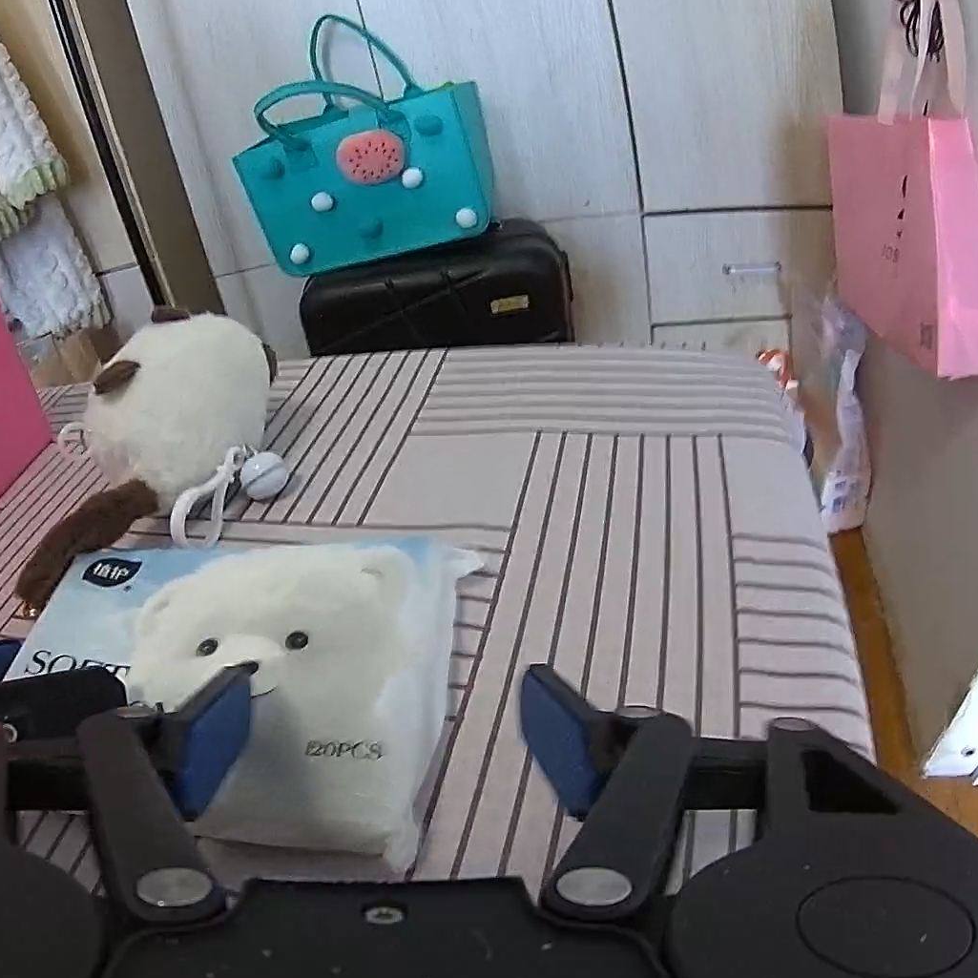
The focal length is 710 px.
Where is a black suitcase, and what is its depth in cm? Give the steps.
Position in the image: (441, 290)
Edge pixels: (301, 294), (571, 279)
Size in the image = √((571 - 301)² + (294 - 279)²) = 270 px
Physical size ≈ 33.6 cm
Distance = focal length · physical size / size in the image = 710 · 33.6 / 270 = 88.4 cm
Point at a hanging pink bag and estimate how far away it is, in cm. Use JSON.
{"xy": [916, 223], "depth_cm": 49.6}
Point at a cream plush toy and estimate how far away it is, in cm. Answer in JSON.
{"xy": [182, 414], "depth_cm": 24.2}
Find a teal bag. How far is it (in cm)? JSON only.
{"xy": [364, 166], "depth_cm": 76.3}
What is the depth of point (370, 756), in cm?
14.3
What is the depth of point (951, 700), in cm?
61.0
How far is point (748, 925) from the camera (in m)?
0.049
